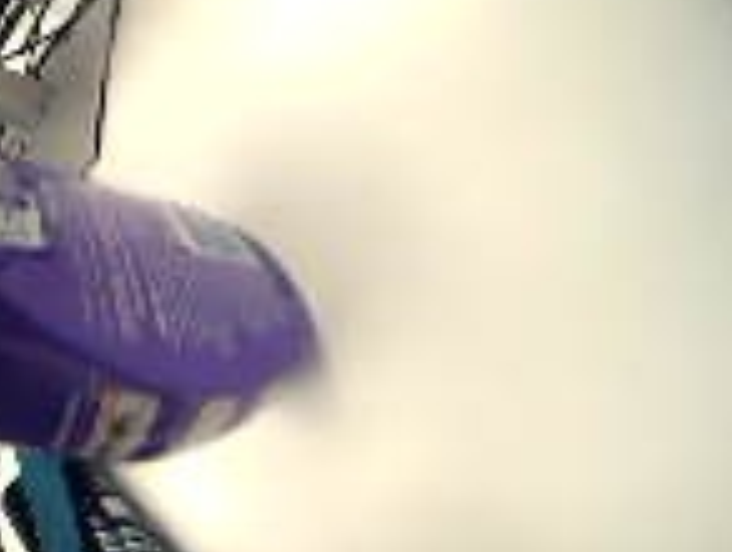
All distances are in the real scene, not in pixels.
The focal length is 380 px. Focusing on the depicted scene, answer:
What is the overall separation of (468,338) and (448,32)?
0.391 ft

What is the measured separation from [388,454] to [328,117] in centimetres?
13.7

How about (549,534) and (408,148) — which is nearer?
(549,534)

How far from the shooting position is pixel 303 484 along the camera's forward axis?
0.137m

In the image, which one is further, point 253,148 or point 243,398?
point 253,148

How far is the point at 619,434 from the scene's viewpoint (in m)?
0.099

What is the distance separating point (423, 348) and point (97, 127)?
0.874 feet

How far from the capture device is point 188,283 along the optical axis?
9.7 cm

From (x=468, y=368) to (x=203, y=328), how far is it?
84 mm

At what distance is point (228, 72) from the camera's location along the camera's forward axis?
18.7 centimetres

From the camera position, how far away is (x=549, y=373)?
4.38 inches

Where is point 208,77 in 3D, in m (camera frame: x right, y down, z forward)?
(-0.084, -0.116, 0.193)

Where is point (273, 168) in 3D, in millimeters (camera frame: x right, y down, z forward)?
(-40, -49, 165)

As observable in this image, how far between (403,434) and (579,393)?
59mm

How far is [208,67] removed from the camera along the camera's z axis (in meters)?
0.194

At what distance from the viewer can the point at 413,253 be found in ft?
0.443

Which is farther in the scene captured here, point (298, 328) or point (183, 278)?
point (298, 328)

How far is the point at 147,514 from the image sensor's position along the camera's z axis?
169 mm

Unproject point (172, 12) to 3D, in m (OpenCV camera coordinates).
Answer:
(-0.124, -0.194, 0.218)

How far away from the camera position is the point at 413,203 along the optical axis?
0.452ft

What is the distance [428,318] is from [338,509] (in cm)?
8.1
